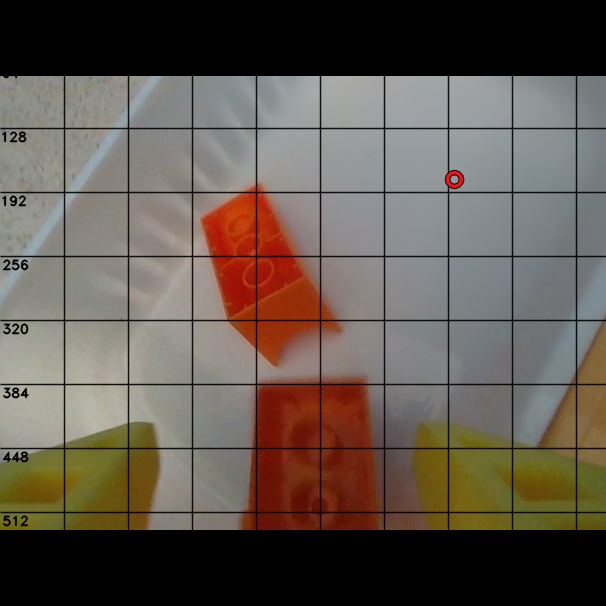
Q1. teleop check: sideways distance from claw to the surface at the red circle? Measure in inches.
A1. right by 2.9 inches

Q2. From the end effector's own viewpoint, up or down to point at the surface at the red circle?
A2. up

